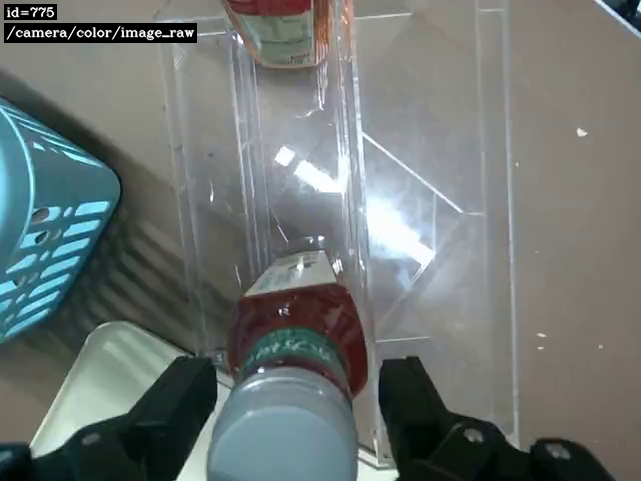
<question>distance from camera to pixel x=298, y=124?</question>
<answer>The camera is 35.7 cm from pixel x=298, y=124.</answer>
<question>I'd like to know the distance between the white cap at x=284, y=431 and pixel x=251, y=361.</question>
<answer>Straight line: 3.5 cm.</answer>
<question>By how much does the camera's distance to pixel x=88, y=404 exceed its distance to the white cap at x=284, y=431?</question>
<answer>About 28.8 cm further away.</answer>
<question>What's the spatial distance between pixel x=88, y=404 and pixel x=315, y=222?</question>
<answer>Close to 29.0 cm.</answer>
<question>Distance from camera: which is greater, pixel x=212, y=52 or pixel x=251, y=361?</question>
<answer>The farther one is pixel x=212, y=52.</answer>
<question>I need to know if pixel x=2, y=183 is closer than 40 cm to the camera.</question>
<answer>Yes</answer>
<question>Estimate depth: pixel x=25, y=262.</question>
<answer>Roughly 25.7 cm.</answer>
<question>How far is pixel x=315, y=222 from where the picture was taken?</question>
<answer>Its depth is about 36.7 cm.</answer>
